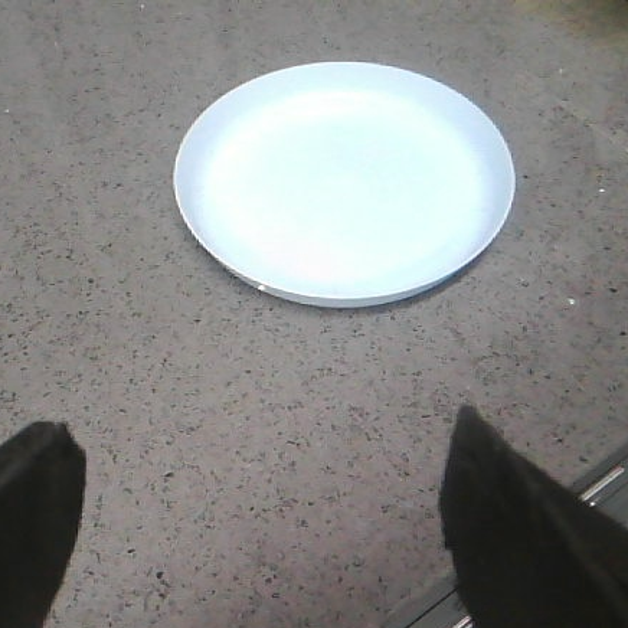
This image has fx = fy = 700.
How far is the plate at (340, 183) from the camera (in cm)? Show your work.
Physical size ~ 18.1 cm
Edge pixels: (175, 184), (513, 184)
Size in pixels = 513 - 175 = 338 px
Depth = focal length * physical size / size in pixels = 700 * 18.1 / 338 = 37.5 cm
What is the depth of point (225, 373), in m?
0.335
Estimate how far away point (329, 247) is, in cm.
37.1
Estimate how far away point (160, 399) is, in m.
0.328
